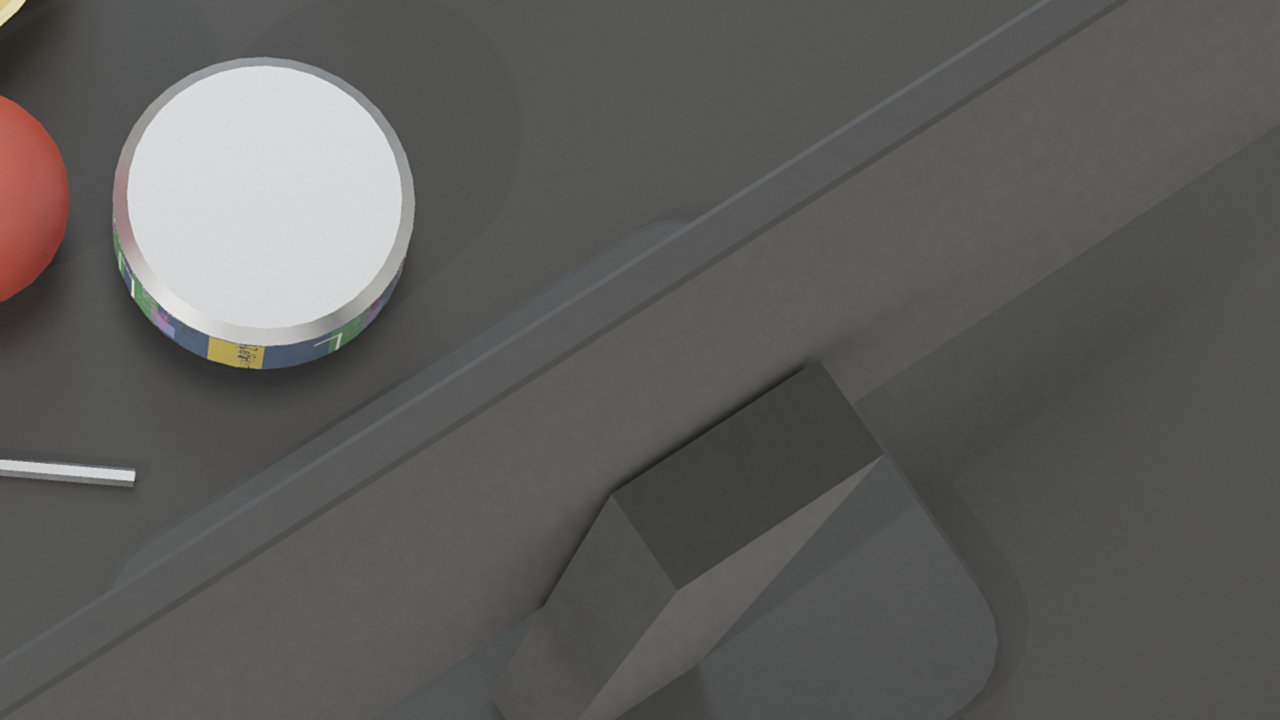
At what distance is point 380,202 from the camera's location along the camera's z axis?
107.5 centimetres

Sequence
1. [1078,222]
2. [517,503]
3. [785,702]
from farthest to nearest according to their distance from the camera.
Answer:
[785,702] → [1078,222] → [517,503]

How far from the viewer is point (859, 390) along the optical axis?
3.144 ft

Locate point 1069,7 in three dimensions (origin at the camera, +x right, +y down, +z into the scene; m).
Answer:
(0.072, -0.059, 0.641)

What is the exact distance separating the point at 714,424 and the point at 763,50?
0.330 m

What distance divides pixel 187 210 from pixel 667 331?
43.2 cm

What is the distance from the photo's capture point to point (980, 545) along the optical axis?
111.1 cm

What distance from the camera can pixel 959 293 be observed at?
89.8cm

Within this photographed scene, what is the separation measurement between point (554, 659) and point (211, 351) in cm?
17.2

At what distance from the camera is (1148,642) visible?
1.111 m

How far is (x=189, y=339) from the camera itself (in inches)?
42.41

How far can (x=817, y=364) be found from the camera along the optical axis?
32.46 inches

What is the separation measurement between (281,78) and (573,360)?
18.70 inches

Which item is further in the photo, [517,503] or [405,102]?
[405,102]

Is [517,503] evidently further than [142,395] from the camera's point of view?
No

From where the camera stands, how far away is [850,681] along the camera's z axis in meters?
1.086

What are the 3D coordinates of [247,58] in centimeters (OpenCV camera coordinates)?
(-11.2, -8.6, 108.5)

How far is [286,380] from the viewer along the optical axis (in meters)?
1.095

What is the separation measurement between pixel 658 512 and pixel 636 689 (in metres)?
0.211

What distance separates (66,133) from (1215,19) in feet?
1.511

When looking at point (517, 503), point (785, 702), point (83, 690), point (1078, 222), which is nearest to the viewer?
point (83, 690)

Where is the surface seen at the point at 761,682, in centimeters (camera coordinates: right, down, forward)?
(3.5, 9.2, 108.2)

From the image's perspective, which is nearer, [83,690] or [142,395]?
[83,690]
